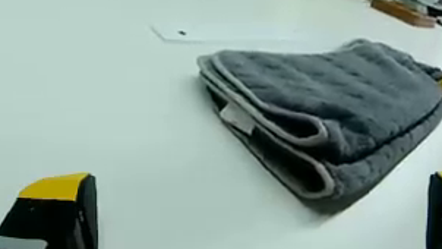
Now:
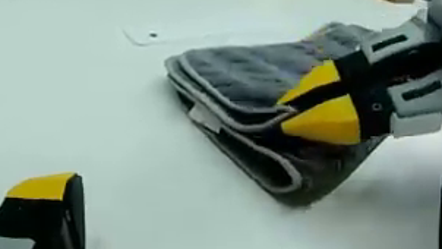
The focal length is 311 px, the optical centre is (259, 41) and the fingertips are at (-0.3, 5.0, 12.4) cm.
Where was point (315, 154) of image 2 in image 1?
[347, 162]
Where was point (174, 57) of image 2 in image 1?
[207, 56]
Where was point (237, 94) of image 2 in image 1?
[272, 98]
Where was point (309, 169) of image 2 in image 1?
[342, 175]
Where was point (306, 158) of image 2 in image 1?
[339, 165]
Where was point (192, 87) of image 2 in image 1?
[226, 86]
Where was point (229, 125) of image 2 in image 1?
[265, 126]
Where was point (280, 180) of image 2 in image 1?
[312, 186]
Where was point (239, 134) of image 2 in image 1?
[274, 136]
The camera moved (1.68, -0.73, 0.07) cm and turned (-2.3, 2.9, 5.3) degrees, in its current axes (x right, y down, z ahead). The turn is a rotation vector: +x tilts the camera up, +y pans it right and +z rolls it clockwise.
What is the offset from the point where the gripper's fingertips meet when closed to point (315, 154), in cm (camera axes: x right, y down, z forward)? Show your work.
Same point in image 1: (347, 162)
Lens distortion: too large to triangulate
Estimated depth ≈ 19.6 cm
Right of the camera ≈ 3.7 cm
Down from the camera ≈ 7.6 cm
Offset = (right, down, depth) − fingertips = (3.7, 7.6, 19.6) − (-0.3, 5.0, 12.4) = (4.0, 2.6, 7.2) cm
Between the fingers? no
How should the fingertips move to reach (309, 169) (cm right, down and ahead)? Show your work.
Same point in image 1: (342, 175)
Lens distortion: too large to triangulate
Estimated depth ≈ 18.0 cm
Right of the camera ≈ 3.1 cm
Down from the camera ≈ 7.9 cm
Offset = (right, down, depth) − fingertips = (3.1, 7.9, 18.0) − (-0.3, 5.0, 12.4) = (3.4, 2.9, 5.6) cm
Between the fingers? no
